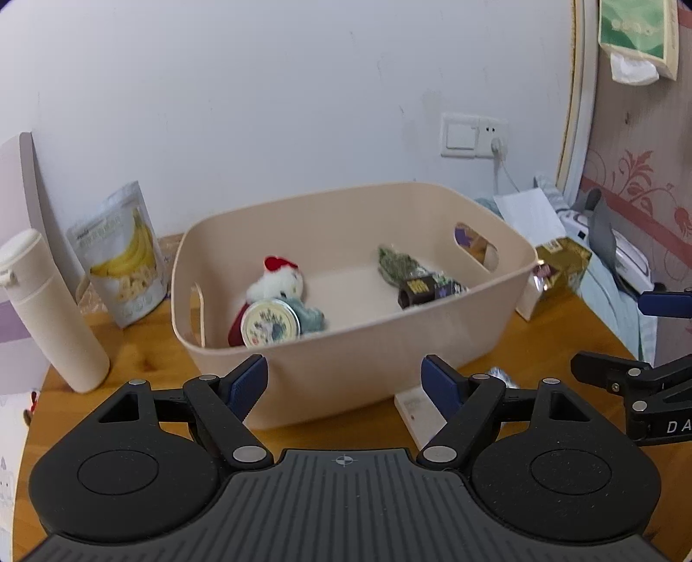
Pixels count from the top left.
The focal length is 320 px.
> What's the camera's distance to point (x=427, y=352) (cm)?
About 22.6 centimeters
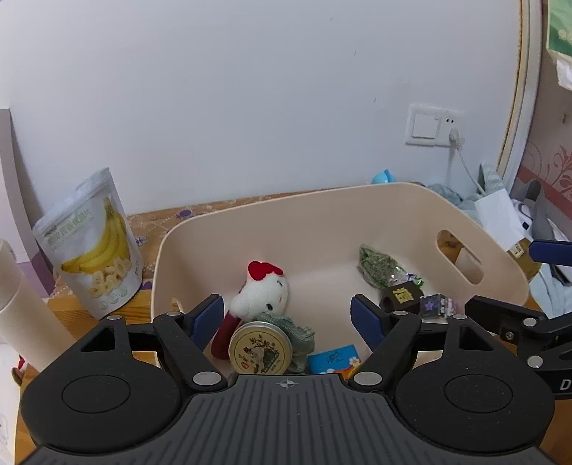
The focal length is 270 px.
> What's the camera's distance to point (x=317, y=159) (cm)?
About 48.9 centimeters
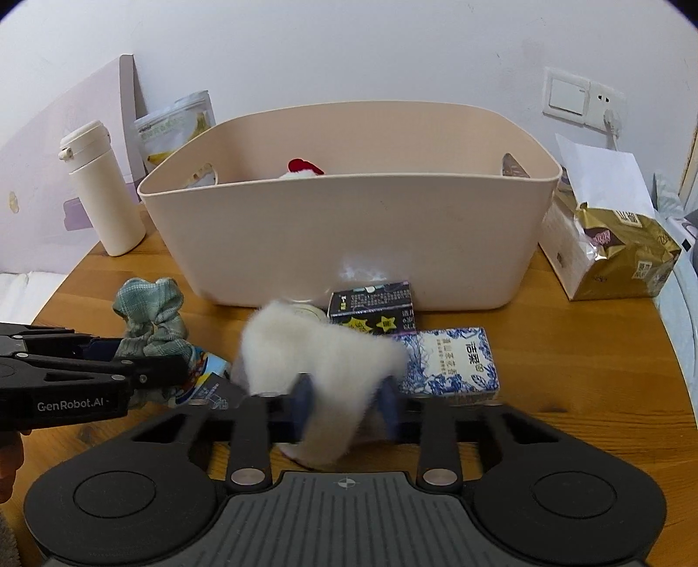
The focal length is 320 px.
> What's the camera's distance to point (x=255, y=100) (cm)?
About 48.9 centimeters
